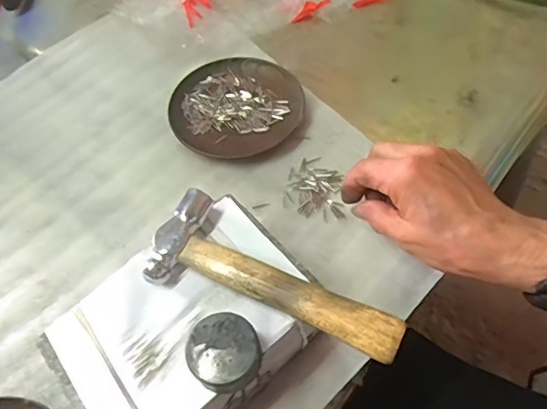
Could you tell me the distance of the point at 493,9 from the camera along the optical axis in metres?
0.509

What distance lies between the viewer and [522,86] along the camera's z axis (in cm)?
45.1

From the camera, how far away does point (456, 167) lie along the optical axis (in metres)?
0.313

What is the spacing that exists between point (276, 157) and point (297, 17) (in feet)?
0.583

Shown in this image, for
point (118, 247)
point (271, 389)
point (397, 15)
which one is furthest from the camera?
point (397, 15)

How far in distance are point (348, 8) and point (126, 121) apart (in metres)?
0.248

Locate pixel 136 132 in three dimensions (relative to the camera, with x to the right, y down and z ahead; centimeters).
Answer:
(-12.1, -6.4, 45.2)

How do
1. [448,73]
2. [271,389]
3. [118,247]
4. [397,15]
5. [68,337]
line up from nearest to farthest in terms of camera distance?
[68,337] < [271,389] < [118,247] < [448,73] < [397,15]

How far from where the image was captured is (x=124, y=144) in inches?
17.57

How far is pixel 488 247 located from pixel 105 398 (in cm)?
22.6

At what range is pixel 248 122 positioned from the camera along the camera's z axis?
440 millimetres

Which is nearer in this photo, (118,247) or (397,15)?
(118,247)

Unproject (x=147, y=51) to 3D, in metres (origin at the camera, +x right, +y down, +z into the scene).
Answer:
(-0.122, -0.148, 0.494)

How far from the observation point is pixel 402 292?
0.348 m

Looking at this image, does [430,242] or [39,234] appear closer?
[430,242]

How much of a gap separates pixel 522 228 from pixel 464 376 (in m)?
0.250

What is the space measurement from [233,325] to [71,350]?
9.6cm

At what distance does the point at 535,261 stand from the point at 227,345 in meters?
0.174

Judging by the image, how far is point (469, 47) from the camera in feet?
1.572

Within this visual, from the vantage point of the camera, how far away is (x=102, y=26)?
0.520 m

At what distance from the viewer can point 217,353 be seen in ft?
0.861

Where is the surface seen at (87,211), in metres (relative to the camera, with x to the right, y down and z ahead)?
(-0.149, 0.005, 0.410)

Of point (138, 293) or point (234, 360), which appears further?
point (138, 293)
